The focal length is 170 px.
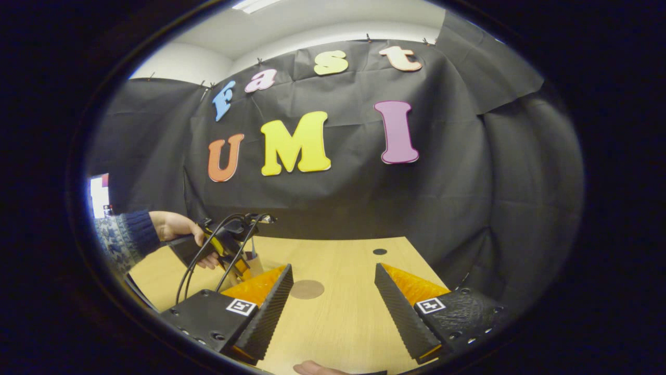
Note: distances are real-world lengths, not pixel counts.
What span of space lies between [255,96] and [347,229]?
3.408 feet

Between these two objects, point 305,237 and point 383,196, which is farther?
point 305,237

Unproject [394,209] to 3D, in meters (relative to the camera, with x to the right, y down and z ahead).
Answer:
(0.253, 0.085, 0.681)

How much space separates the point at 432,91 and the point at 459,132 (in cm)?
25.9

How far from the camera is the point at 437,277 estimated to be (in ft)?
1.102

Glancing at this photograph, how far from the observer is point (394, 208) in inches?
26.73

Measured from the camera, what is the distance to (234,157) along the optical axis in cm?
82.6

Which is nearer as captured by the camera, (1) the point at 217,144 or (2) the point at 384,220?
(2) the point at 384,220

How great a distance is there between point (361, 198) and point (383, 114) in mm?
416

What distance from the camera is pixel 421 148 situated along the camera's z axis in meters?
0.609

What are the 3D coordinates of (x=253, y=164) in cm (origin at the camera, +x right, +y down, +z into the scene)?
(-43.1, -16.4, 79.7)

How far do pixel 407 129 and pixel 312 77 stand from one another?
2.054 feet

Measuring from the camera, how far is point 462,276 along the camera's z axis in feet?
1.946

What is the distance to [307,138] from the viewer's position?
72.6 centimetres

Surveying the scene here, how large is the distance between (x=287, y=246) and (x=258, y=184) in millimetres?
383

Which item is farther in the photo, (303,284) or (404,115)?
(404,115)

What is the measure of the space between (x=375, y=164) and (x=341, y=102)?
38.2 centimetres

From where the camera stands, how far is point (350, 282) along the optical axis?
15.82 inches

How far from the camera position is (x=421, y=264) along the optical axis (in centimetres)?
43.4

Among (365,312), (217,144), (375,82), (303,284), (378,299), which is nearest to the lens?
(365,312)

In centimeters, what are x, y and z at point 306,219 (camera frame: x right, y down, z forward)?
(-13.2, 14.2, 75.8)

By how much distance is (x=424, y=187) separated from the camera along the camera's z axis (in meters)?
0.633

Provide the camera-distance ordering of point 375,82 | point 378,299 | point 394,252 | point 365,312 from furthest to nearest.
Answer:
point 375,82
point 394,252
point 378,299
point 365,312
